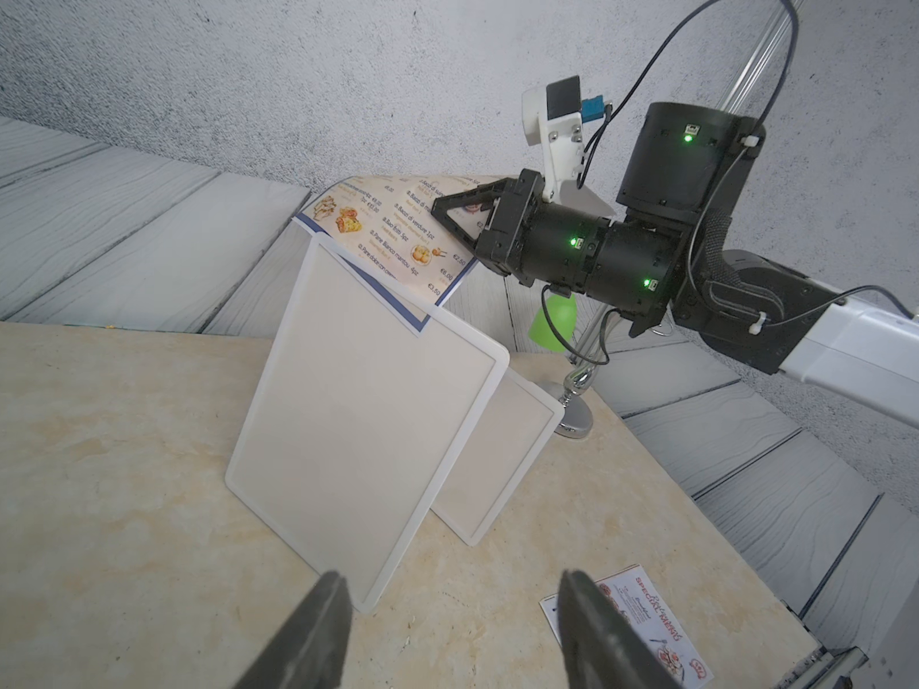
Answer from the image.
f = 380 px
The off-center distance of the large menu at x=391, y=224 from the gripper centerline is 45 mm left.
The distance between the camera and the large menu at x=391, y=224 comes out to 341 mm.
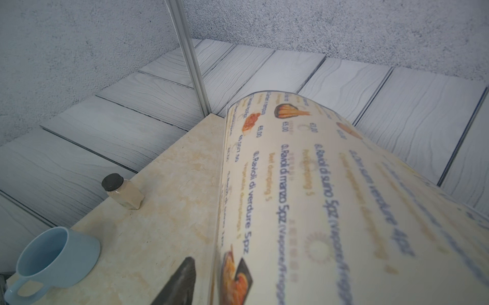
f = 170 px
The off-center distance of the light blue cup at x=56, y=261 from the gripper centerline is 344 mm left.
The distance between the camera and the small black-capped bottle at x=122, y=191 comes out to 401 mm.
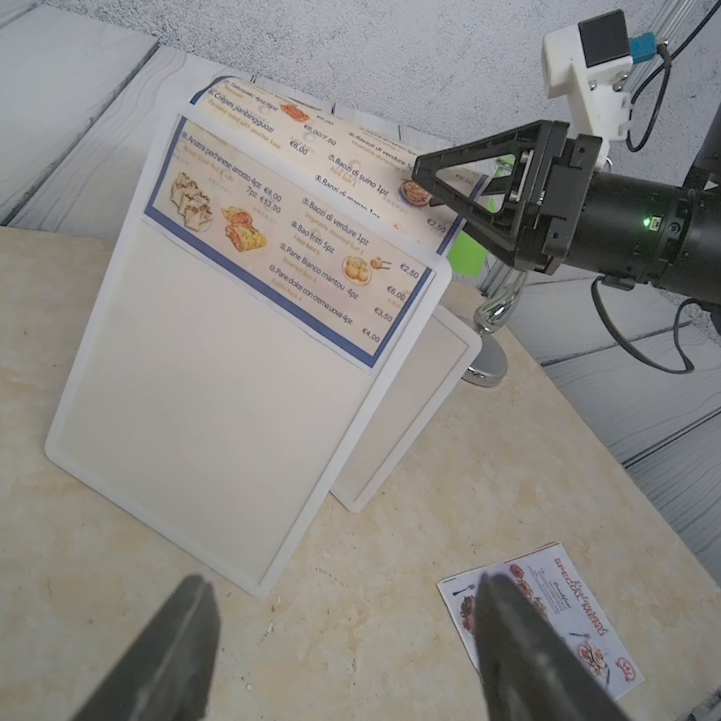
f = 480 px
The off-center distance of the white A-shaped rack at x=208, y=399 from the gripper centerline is 94 mm left.
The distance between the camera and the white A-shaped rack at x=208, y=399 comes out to 361 mm.
